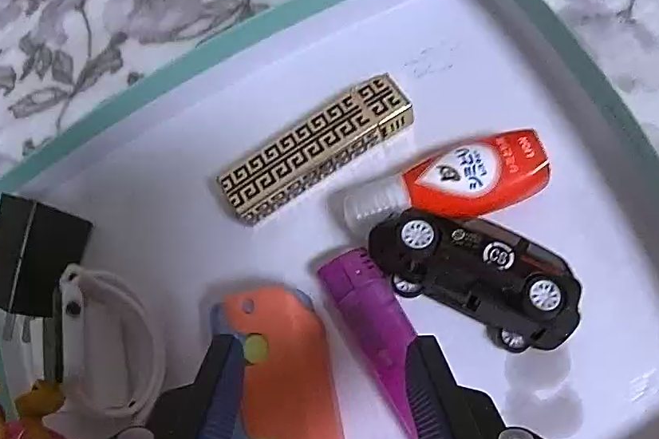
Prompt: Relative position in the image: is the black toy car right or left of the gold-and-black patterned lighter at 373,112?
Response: Right.

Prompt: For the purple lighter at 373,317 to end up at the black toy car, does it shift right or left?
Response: Right.

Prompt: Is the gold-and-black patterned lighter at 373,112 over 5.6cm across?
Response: No.

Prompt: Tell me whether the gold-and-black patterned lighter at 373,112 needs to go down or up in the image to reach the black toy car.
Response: Down.

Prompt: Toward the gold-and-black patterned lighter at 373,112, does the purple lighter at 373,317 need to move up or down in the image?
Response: Up.

